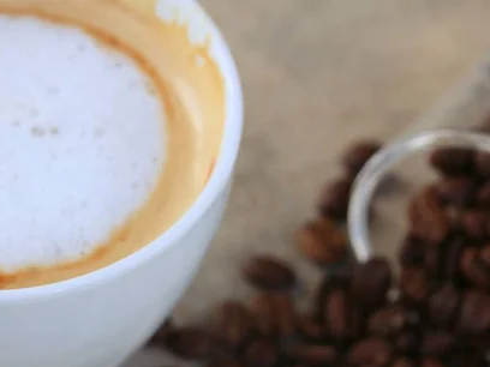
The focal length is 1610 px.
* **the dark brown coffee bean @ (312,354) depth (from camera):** 32.3 cm
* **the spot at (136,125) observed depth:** 28.3 cm
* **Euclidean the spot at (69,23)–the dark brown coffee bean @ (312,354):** 8.3 cm
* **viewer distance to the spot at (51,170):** 27.4 cm
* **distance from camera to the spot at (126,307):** 26.5 cm
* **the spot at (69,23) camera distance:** 29.8 cm
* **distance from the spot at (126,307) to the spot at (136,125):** 3.6 cm
